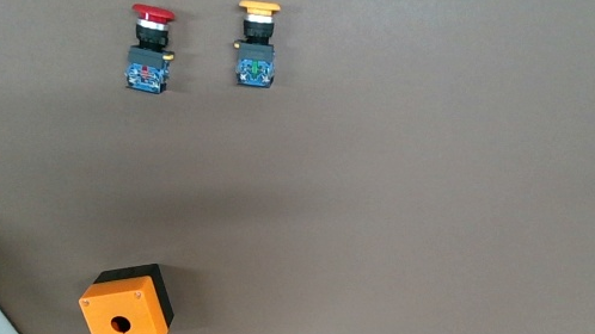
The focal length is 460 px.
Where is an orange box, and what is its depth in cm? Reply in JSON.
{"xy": [126, 309], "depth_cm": 50.0}
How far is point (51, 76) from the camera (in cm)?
46.7
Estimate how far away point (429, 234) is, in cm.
54.7
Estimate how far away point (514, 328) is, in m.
0.600
